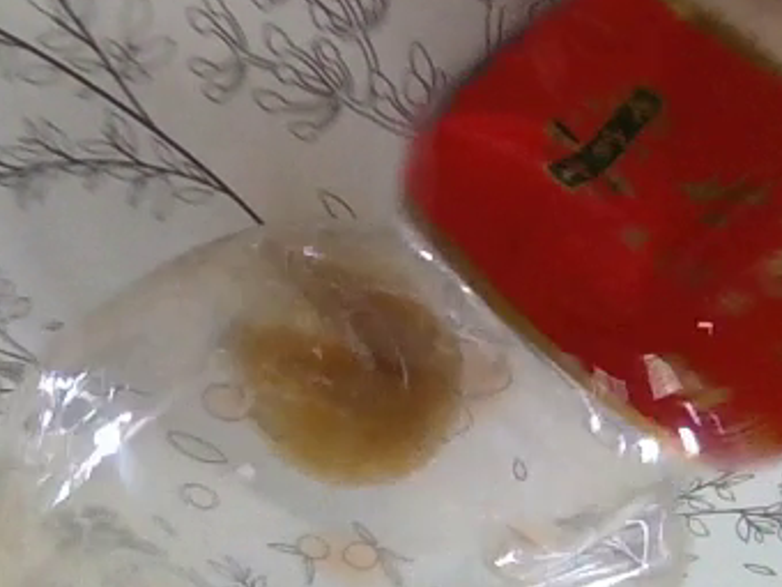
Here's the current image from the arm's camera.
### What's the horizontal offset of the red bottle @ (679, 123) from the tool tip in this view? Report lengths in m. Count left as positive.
-0.038

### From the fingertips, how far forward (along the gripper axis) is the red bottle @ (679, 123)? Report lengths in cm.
3.2

